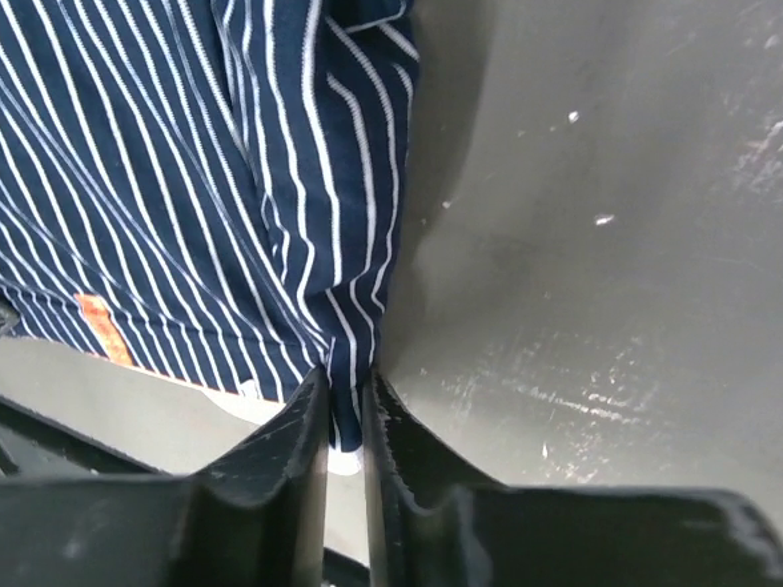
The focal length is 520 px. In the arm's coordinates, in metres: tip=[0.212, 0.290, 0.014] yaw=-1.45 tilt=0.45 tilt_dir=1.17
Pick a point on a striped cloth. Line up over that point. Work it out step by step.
Striped cloth: pixel (172, 152)
Where the gripper would land: (352, 369)
Error right in the image ~ -0.038 m
Error up in the image ~ 0.064 m
Image right, in the arm's axes = (cos(yaw), sin(yaw)) = (cos(-1.45), sin(-1.45)) = (0.121, -0.993)
Image up, in the arm's axes = (-sin(yaw), cos(yaw)) = (0.993, 0.121)
Move = error right * image right + error up * image up = -0.038 * (0.121, -0.993) + 0.064 * (0.993, 0.121) = (0.059, 0.045) m
Goal = tip + move = (0.212, 0.290) + (0.059, 0.045) = (0.271, 0.335) m
Length of the move = sqrt(0.059**2 + 0.045**2) = 0.074 m
Lined up already (within 0.02 m)? 0.074 >= 0.02, so no
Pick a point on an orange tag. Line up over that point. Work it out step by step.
Orange tag: pixel (96, 312)
Where the gripper would land: (352, 369)
Error right in the image ~ -0.080 m
Error up in the image ~ 0.008 m
Image right, in the arm's axes = (cos(yaw), sin(yaw)) = (cos(-1.45), sin(-1.45)) = (0.121, -0.993)
Image up, in the arm's axes = (-sin(yaw), cos(yaw)) = (0.993, 0.121)
Move = error right * image right + error up * image up = -0.080 * (0.121, -0.993) + 0.008 * (0.993, 0.121) = (-0.002, 0.080) m
Goal = tip + move = (0.212, 0.290) + (-0.002, 0.080) = (0.210, 0.370) m
Length of the move = sqrt((-0.002)**2 + 0.080**2) = 0.080 m
Lined up already (within 0.02 m)? 0.080 >= 0.02, so no
